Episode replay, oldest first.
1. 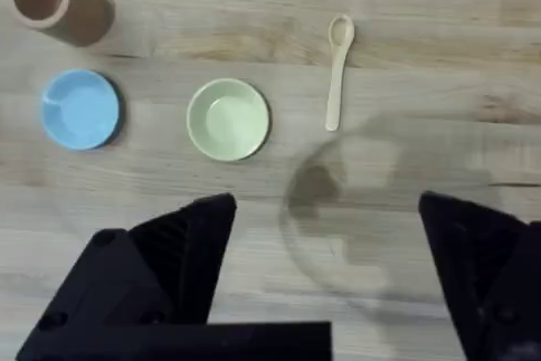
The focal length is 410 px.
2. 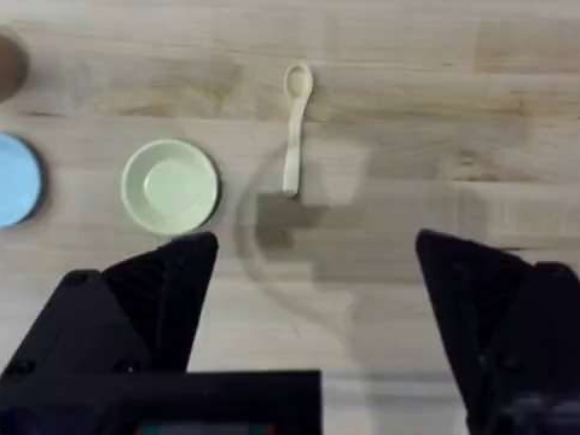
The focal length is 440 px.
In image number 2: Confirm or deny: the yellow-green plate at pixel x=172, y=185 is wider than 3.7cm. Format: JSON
{"answer": true}
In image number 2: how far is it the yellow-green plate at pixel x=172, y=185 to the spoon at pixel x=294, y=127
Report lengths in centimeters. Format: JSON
{"answer_cm": 11.4}
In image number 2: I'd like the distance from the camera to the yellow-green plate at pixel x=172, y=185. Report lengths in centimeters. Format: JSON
{"answer_cm": 37.3}
